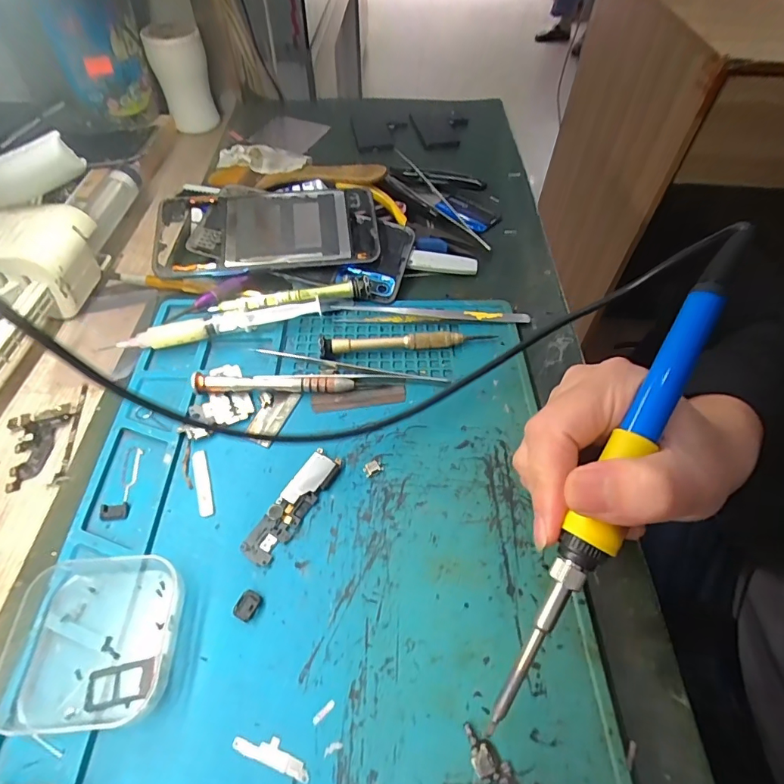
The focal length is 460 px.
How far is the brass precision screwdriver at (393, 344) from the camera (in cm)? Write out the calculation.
Edges: (320, 347), (492, 337)
Actual size parallel to the image plane ≈ 11.2 cm
Size in the image = √((492 - 320)² + (347 - 337)²) = 172 px
Depth = focal length · actual size / size in the image = 460 · 11.2 / 172 = 30.0 cm
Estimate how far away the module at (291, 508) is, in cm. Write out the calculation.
Edges: (331, 458), (251, 562)
Actual size parallel to the image plane ≈ 6.8 cm
Size in the image = √((331 - 251)² + (562 - 458)²) = 131 px
Depth = focal length · actual size / size in the image = 460 · 6.8 / 131 = 23.9 cm
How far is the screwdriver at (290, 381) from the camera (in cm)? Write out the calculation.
Edges: (190, 379), (388, 379)
Actual size parallel to the image plane ≈ 12.0 cm
Size in the image = 388 - 190 = 198 px
Depth = focal length · actual size / size in the image = 460 · 12.0 / 198 = 27.9 cm
